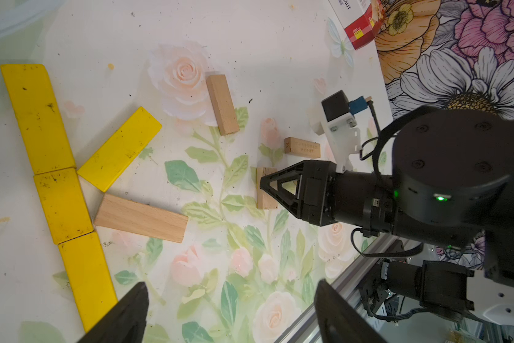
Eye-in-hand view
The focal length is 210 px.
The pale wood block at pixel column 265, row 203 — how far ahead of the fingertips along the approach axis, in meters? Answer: 0.196m
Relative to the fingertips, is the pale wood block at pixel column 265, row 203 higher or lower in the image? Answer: higher
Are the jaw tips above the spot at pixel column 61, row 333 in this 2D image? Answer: yes
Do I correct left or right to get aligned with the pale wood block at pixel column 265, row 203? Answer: right
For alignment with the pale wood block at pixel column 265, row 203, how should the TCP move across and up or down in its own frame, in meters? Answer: right 0.047m, then down 0.082m
